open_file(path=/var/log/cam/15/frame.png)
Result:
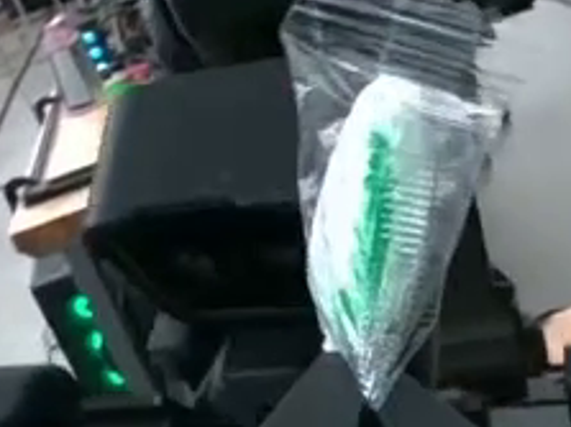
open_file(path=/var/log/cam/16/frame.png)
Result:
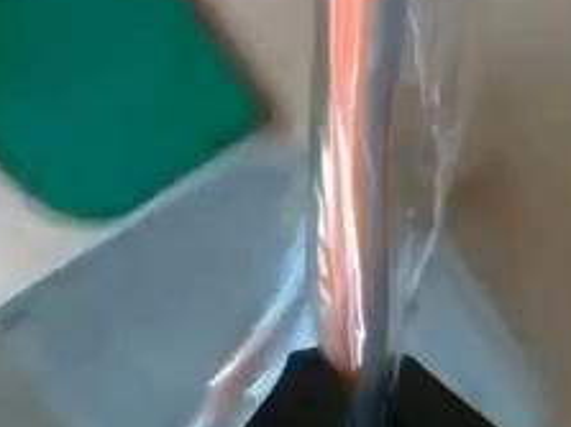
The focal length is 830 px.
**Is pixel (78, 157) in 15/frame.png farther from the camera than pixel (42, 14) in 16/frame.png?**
yes

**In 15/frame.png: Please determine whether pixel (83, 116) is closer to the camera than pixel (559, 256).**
yes

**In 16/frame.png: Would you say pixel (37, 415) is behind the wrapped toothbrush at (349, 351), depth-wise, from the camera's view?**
yes

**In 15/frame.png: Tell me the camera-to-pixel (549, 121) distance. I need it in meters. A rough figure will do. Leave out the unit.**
3.6

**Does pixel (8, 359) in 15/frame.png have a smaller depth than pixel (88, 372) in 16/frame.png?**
no

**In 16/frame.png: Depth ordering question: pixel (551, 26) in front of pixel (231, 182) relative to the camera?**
yes

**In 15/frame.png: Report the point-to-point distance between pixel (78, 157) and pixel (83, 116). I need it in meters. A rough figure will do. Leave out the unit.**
0.4

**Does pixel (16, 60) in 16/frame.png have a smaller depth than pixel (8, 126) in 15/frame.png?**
yes

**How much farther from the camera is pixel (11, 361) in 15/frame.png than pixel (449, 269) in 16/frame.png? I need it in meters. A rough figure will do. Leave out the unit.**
2.7

